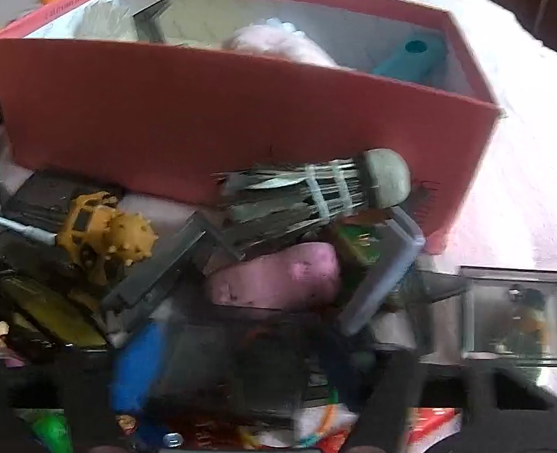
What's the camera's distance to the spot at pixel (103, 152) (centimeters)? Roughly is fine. Around 23 cm.
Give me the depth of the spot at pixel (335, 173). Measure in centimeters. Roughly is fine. I'd say 18 cm.
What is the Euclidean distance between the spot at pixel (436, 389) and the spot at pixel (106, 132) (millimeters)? 205 mm or so.
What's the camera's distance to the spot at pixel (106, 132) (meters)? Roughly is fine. Maybe 0.22 m.
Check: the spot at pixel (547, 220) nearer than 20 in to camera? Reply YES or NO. YES
